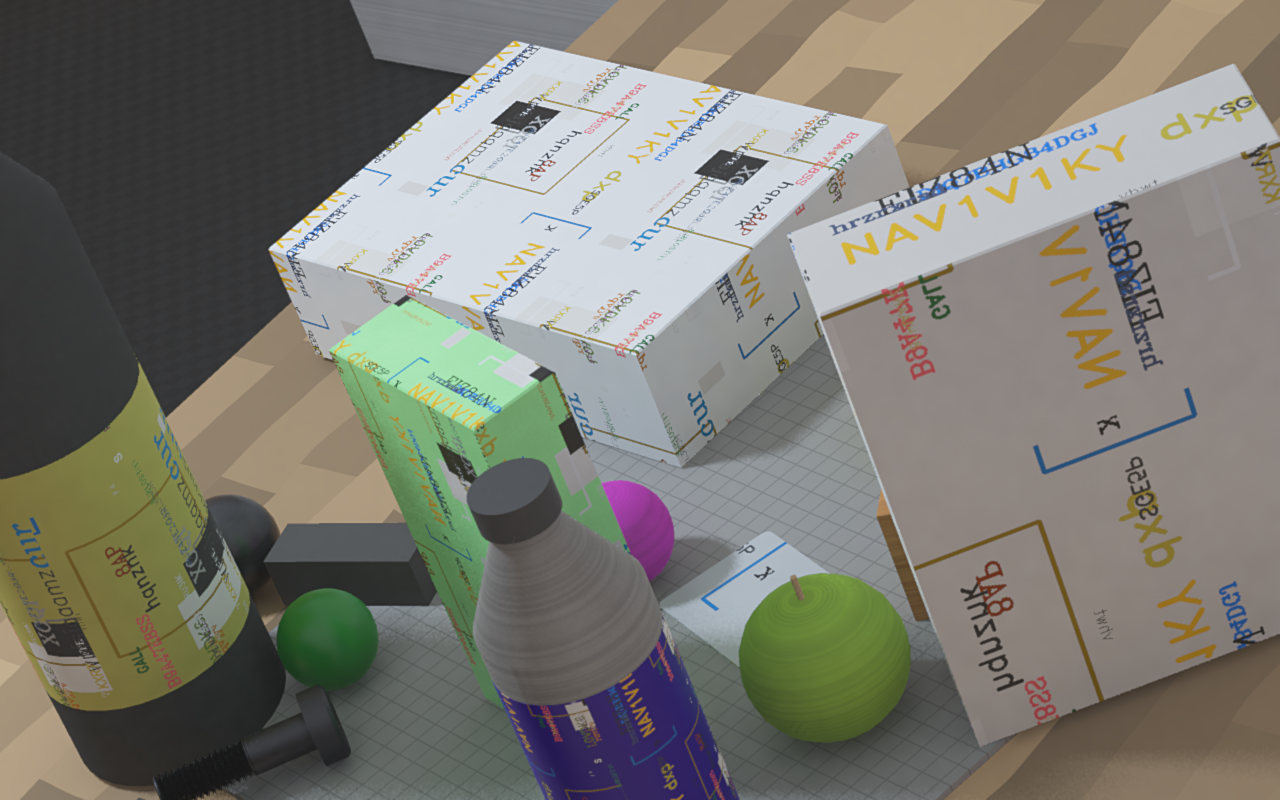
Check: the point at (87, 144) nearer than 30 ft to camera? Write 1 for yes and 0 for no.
1

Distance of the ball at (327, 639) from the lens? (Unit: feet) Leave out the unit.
6

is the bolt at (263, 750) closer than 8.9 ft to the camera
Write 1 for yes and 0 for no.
1

